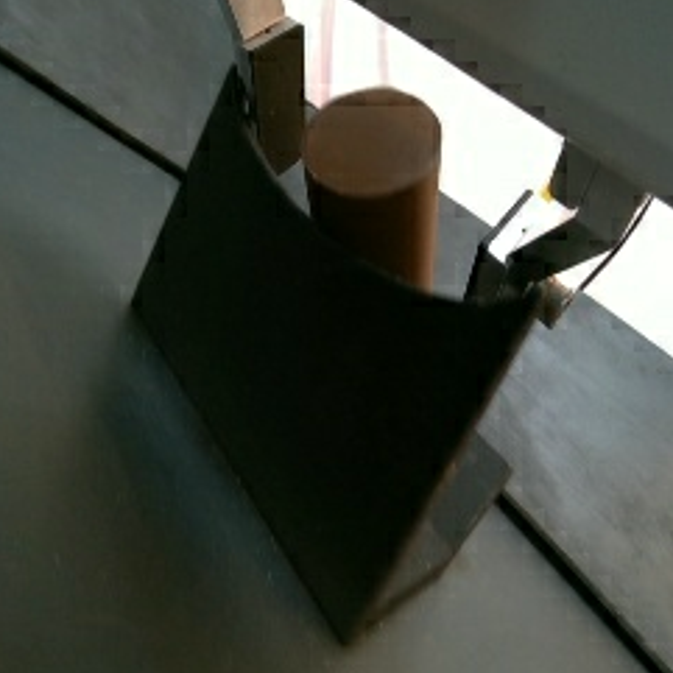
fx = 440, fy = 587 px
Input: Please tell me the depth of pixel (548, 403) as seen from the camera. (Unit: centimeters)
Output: approximately 34 centimeters
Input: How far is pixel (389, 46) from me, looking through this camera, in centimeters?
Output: approximately 67 centimeters
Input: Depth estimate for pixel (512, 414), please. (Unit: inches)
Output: approximately 13 inches
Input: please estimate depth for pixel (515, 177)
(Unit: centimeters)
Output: approximately 55 centimeters
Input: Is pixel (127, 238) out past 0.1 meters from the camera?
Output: yes
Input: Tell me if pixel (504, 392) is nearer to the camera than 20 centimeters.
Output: no
